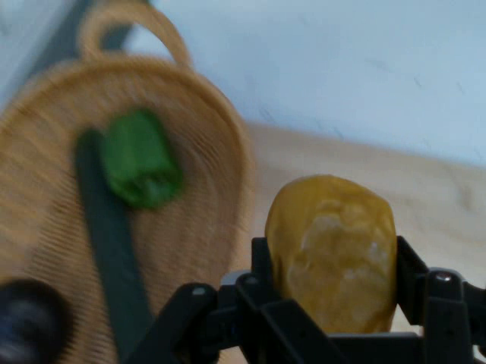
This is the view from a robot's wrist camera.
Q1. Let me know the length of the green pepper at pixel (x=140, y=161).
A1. 9.3 centimetres.

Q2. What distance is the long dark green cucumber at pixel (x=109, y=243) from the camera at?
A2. 40.5 centimetres.

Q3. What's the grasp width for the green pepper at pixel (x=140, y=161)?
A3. 6.5 centimetres.

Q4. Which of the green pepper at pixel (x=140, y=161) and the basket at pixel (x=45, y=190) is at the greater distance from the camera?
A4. The basket.

